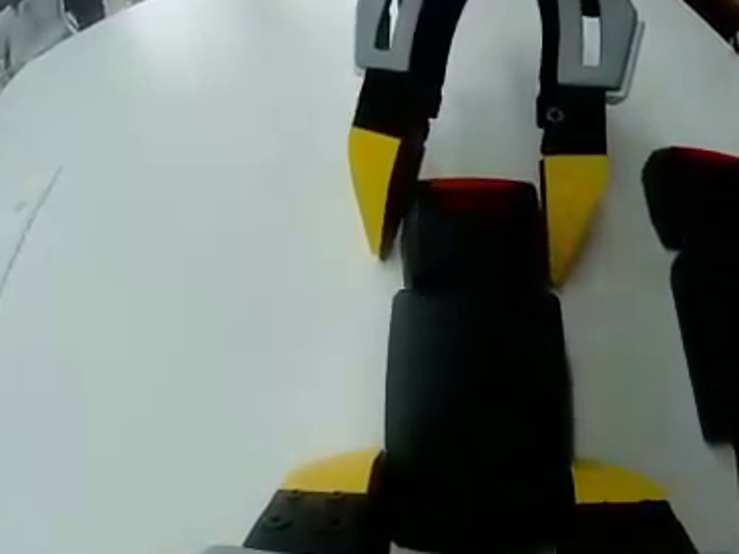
[INFO] pixel (472, 175) camera depth (metres): 0.187
[INFO] distance between pixel (147, 73) and pixel (472, 175) (metres): 0.330
[INFO] pixel (147, 73) camera distance (metres): 0.330
[INFO] pixel (691, 488) depth value (metres): 0.097
[INFO] depth at pixel (286, 29) (metres): 0.319
[INFO] range to pixel (597, 344) (metres): 0.134
[INFO] Distance (pixel (691, 488), pixel (647, 137)) (metres): 0.180
[INFO] range pixel (193, 219) to pixel (597, 344) (metres): 0.189
